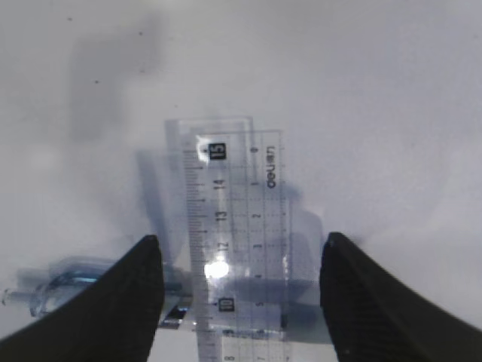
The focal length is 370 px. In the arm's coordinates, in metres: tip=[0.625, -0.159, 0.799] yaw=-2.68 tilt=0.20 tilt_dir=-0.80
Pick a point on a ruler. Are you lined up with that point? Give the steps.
Ruler: pixel (233, 165)
Where the gripper would land: (239, 244)
Gap right in the picture: about -0.001 m
Gap up in the picture: about 0.027 m
Picture right, in the arm's axes = (cos(yaw), sin(yaw)) = (cos(-2.68), sin(-2.68)) = (-0.895, -0.445)
Picture up, in the arm's axes = (-sin(yaw), cos(yaw)) = (0.445, -0.895)
Move = gap right * picture right + gap up * picture up = -0.001 * (-0.895, -0.445) + 0.027 * (0.445, -0.895) = (0.013, -0.024) m
New position = tip + move = (0.625, -0.159) + (0.013, -0.024) = (0.638, -0.183) m
Length of the move = sqrt(0.013^2 + (-0.024)^2) = 0.027 m
Lined up (within 0.02 m)? 0.027 >= 0.02, so no
